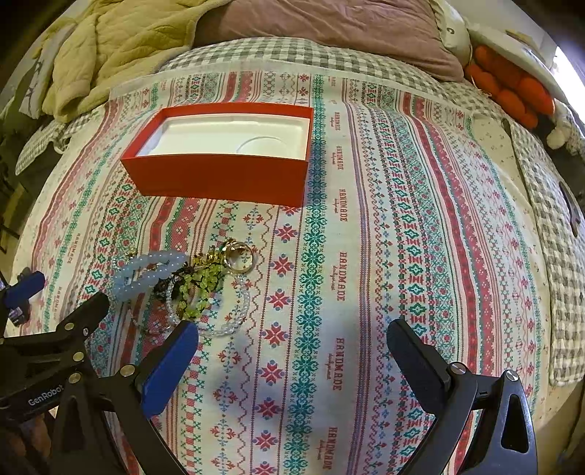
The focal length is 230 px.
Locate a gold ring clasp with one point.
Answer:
(240,255)

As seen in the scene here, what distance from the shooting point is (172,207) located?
19.5 cm

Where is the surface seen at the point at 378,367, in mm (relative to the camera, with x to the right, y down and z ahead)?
(64, 83, 146)

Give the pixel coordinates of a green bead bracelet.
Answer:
(199, 288)

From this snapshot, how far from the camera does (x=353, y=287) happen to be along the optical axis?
17.4cm

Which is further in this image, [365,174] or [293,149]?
[365,174]

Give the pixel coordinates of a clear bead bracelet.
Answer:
(234, 318)

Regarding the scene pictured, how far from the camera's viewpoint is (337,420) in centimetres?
13.0

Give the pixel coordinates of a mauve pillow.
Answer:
(329,33)

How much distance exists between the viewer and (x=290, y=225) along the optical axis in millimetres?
192

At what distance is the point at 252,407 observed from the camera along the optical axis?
131 mm

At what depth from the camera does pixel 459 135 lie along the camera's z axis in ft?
0.894

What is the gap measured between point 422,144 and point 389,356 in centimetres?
28.1

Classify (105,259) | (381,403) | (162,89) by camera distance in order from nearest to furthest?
1. (381,403)
2. (105,259)
3. (162,89)

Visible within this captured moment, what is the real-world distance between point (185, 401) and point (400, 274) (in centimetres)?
20.0

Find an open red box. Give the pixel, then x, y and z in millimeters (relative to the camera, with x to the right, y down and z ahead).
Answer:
(219, 175), at (-62, -67, 171)

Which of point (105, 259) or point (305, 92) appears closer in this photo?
point (105, 259)

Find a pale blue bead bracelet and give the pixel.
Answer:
(146, 272)

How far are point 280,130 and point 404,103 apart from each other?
271 millimetres

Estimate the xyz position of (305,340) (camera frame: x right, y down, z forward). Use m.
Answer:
(0.009, 0.061, 0.155)

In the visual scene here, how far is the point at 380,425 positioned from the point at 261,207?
0.209m

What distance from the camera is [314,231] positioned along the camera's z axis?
189mm

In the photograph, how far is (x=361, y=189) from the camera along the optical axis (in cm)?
21.2
